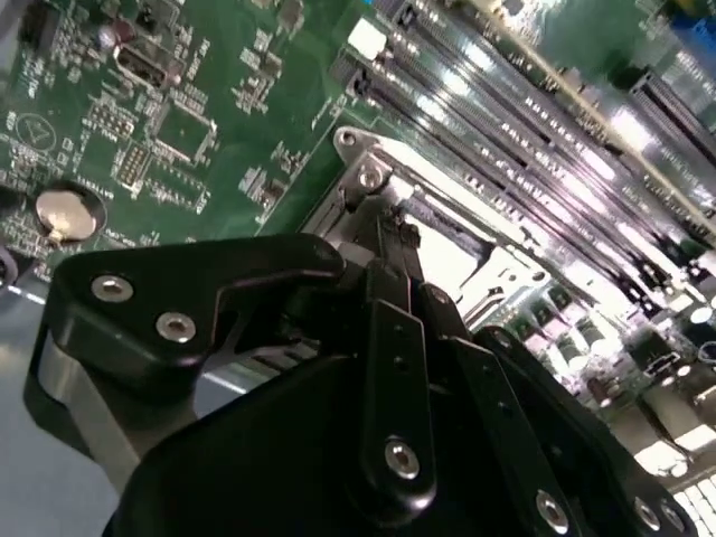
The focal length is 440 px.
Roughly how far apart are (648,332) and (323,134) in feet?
0.549

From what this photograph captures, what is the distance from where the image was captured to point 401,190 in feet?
0.495

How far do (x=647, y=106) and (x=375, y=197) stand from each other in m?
0.088

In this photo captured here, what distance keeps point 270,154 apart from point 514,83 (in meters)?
0.081

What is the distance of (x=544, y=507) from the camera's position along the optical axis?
0.064 meters

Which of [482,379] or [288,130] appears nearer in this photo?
[482,379]

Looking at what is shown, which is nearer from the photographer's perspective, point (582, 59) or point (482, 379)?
point (482, 379)

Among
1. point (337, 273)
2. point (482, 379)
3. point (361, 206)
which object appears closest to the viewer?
point (482, 379)

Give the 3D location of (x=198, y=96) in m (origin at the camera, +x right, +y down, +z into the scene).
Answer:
(-0.050, -0.054, 0.139)

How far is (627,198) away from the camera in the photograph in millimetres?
158

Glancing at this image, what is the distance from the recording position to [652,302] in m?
0.169

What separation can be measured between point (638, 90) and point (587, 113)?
0.015 metres

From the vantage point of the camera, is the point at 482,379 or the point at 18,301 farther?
the point at 18,301

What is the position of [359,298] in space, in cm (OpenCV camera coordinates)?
(0.1, 0.8, 11.2)

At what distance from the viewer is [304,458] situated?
0.065m

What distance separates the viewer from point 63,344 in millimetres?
69

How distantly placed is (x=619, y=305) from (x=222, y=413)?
18.0 cm

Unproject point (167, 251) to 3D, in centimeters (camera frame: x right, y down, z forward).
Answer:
(-3.7, -0.3, 8.6)

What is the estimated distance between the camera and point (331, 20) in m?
0.128

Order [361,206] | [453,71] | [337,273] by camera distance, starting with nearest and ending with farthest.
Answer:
[337,273] < [453,71] < [361,206]

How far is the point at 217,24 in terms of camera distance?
128 millimetres

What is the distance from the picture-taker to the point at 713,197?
16.1cm

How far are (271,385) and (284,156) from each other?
0.310ft
